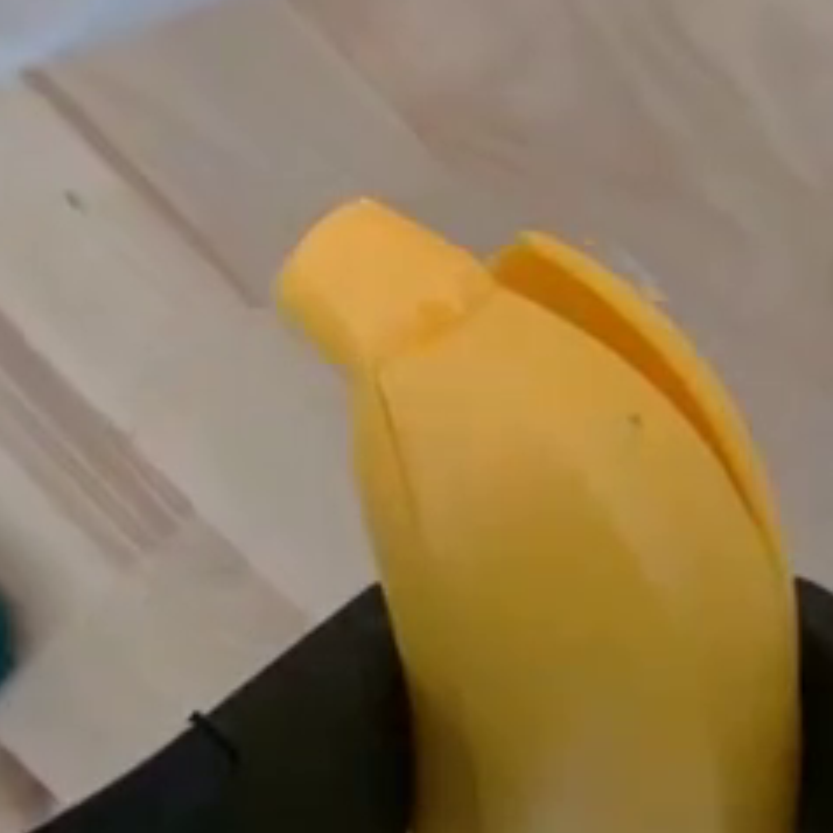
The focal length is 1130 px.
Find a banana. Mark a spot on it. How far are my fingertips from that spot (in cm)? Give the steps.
Where the fingertips would meet: at (587, 623), depth ≈ 10.9 cm
Banana: at (572, 715), depth ≈ 8.3 cm
Ahead = object depth − fingertip depth = 8.3 − 10.9 = -2.6 cm
Right of the fingertips ≈ -0.4 cm
Down from the fingertips ≈ 0.2 cm
Straight-line distance = √(ahead² + right² + down²) = √((-2.6)² + (-0.4)² + 0.2²) = 2.6 cm
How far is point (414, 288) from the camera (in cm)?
8.8
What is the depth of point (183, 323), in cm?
24.3
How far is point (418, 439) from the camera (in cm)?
8.1
